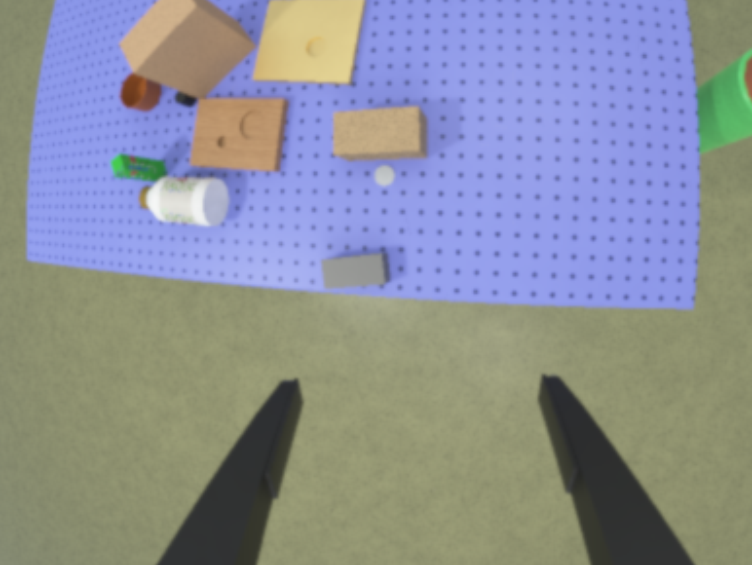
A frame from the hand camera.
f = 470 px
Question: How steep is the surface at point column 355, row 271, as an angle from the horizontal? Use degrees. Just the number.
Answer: 0

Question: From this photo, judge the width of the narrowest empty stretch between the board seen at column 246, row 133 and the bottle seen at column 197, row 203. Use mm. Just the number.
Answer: 16

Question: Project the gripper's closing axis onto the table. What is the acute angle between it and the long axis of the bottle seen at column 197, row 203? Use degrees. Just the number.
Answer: 6

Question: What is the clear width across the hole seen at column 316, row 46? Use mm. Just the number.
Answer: 25

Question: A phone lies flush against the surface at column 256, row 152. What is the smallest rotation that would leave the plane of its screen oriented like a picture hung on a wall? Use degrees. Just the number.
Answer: 90

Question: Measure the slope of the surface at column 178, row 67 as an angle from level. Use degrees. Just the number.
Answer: 90

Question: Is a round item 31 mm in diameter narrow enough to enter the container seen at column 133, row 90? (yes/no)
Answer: Yes

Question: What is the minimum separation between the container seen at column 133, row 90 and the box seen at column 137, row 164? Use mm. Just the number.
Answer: 76

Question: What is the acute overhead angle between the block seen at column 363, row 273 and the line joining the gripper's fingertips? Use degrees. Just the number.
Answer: 5

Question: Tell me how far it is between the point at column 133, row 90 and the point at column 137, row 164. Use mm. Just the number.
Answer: 138

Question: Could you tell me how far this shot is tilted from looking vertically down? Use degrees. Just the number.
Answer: 16

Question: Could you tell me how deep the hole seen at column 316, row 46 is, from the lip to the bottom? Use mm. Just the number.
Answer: 7

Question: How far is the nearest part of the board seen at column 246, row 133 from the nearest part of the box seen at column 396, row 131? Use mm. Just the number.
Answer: 76

